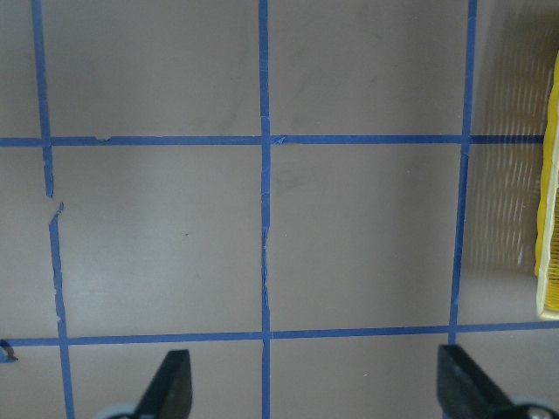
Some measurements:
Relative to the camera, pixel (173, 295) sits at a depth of 49 cm.
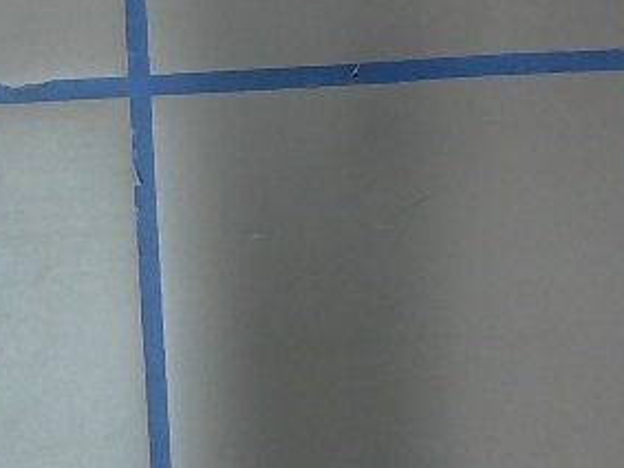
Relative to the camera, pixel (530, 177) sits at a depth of 49 cm.
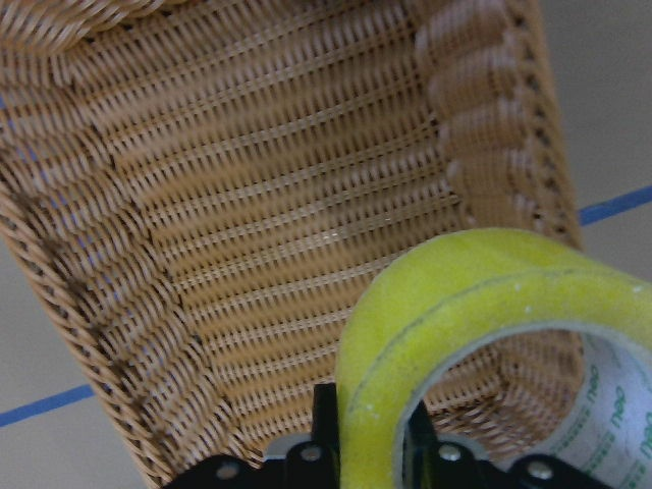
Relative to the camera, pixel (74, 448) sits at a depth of 33 cm.
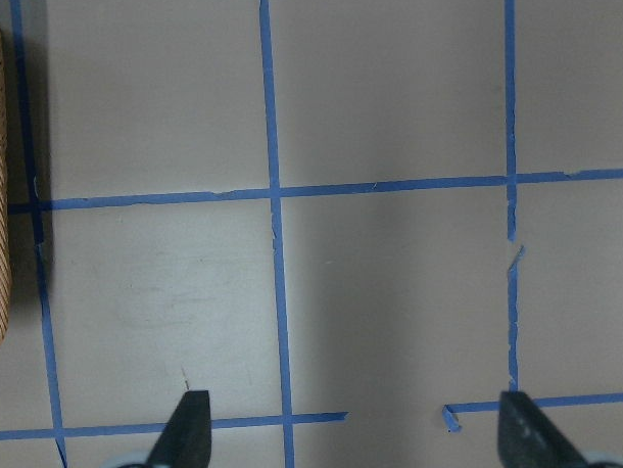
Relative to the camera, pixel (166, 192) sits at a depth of 48 cm.
